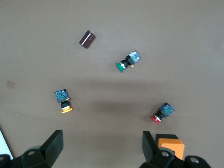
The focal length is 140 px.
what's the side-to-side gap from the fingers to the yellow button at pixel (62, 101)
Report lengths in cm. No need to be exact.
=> 16 cm to the left, approximately.
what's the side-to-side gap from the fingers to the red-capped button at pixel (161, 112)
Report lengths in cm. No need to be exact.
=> 18 cm to the right, approximately.
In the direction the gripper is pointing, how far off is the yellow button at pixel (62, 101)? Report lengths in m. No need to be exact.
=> Around 0.30 m to go.
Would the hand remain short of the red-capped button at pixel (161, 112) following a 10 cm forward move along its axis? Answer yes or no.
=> Yes
